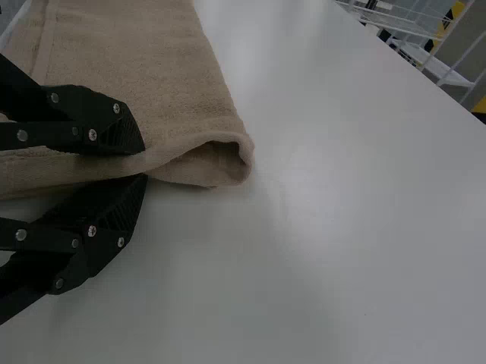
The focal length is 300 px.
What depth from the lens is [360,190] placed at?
23.9 centimetres

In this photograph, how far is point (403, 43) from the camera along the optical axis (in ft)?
6.54

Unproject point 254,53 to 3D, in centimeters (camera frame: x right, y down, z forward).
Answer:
(1.0, -15.6, 36.8)

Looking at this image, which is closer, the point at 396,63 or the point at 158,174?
the point at 158,174

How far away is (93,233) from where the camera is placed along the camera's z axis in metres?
0.13

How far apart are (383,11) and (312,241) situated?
1910mm

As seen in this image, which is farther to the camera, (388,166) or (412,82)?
(412,82)

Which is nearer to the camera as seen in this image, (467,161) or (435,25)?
(467,161)

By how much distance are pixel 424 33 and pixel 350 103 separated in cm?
211.8

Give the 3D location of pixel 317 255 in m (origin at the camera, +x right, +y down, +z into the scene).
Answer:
(0.045, 0.048, 0.189)

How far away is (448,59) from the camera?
6.673 feet

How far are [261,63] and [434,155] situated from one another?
214 millimetres

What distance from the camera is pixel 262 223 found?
0.20 metres

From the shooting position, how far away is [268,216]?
20.1cm

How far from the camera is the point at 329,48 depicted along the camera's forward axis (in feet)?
1.46

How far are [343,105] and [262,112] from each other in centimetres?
10.6

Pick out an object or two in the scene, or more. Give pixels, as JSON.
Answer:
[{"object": "towel", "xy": [137, 68]}]

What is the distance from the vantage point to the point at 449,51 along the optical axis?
202.9 cm
